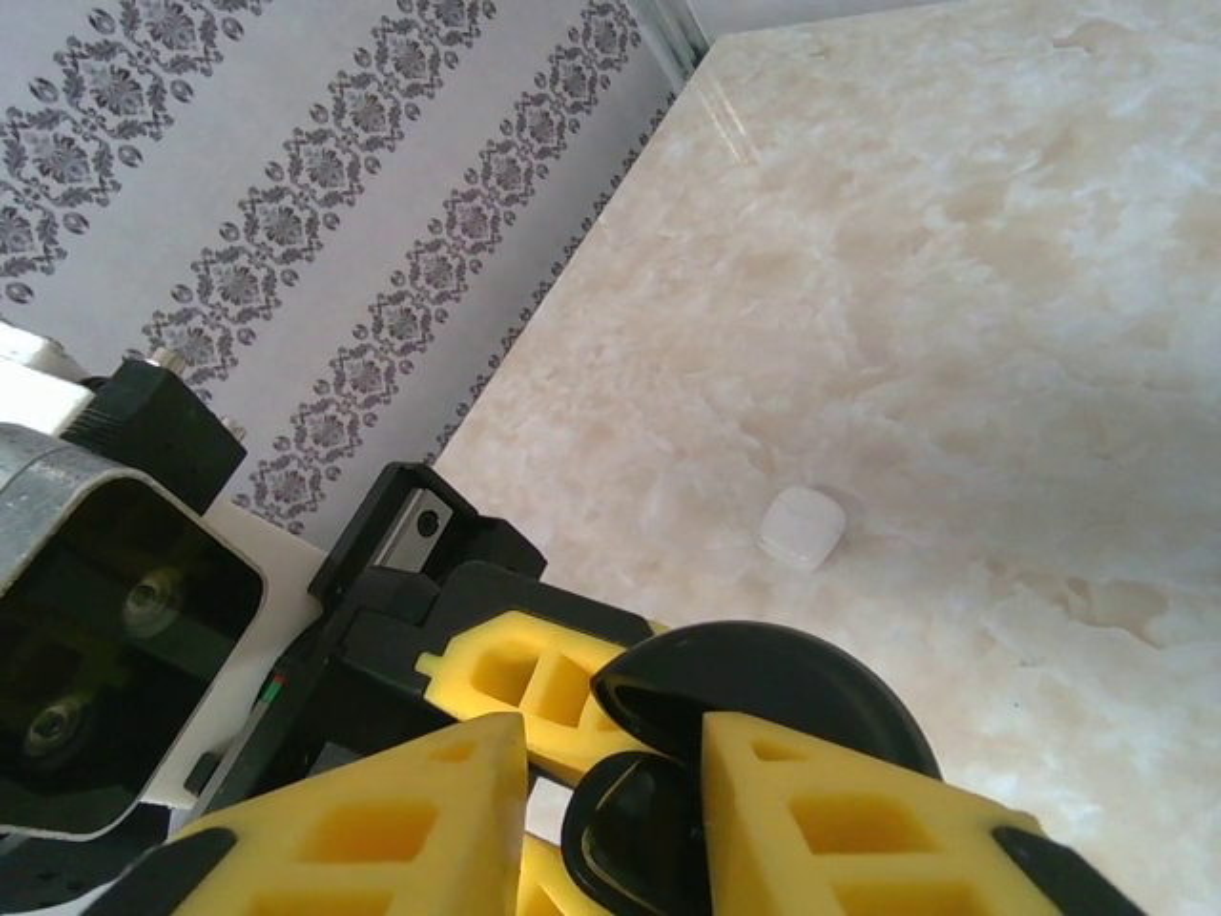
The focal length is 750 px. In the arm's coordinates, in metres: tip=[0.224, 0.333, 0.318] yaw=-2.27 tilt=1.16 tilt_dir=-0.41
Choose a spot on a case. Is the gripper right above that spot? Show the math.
Case: at (659, 840)
Going straight down, the gripper lands at: (667, 770)
Error right in the image ≈ -0.003 m
Error up in the image ≈ -0.009 m
Image right, in the arm's axes = (cos(yaw), sin(yaw)) = (cos(-2.27), sin(-2.27)) = (-0.644, -0.765)
Image up, in the arm's axes = (-sin(yaw), cos(yaw)) = (0.765, -0.644)
Move = error right * image right + error up * image up = -0.003 * (-0.644, -0.765) + (-0.009) * (0.765, -0.644) = (-0.005, 0.008) m
Target = tip + move = (0.224, 0.333) + (-0.005, 0.008) = (0.219, 0.341) m
Distance to move = sqrt((-0.005)^2 + 0.008^2) = 0.009 m
Lined up (within 0.02 m)? 0.009 < 0.02, so yes
